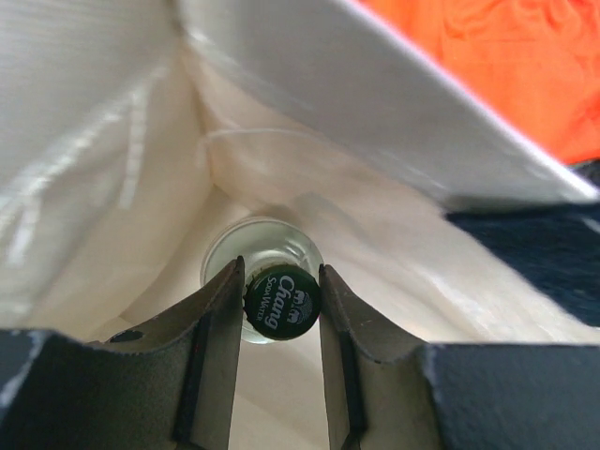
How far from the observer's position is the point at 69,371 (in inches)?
1.57

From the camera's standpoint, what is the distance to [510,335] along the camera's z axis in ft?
0.38

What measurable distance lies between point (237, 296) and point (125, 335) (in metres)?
0.05

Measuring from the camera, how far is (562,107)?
0.33 m

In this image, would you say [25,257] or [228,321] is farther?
[228,321]

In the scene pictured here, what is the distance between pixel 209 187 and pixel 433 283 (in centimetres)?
17.1

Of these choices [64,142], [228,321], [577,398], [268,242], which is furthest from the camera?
[268,242]

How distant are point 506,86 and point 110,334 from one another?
37.0 cm

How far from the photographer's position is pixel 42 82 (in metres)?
0.04

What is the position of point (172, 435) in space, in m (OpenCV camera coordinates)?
(-0.025, 0.041, 0.071)

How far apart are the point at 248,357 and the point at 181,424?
228 mm

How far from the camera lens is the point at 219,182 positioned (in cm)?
24.9

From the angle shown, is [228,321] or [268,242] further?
[268,242]

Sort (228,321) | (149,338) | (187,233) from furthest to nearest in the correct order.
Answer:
(187,233), (228,321), (149,338)

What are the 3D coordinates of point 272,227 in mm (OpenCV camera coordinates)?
(-12, 0, 170)

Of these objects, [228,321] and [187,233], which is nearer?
[228,321]

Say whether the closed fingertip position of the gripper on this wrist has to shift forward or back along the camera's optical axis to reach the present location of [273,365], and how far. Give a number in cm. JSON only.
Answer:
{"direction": "forward", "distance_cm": 14.3}

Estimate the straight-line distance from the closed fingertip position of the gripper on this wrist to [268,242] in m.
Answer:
0.02

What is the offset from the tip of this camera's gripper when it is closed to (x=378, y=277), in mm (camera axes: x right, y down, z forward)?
(44, 6, 28)

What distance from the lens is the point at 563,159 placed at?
326 millimetres

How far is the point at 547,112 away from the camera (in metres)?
0.32

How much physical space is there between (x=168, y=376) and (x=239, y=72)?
0.05 metres

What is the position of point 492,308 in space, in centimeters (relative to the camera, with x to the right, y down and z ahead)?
(5.7, 2.4, 10.7)

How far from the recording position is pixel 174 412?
6.6 cm

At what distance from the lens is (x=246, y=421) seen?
287mm

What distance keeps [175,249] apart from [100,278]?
0.14 m

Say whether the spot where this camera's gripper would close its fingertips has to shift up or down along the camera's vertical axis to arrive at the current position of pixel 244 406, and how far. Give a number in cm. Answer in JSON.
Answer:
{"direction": "down", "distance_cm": 12.3}
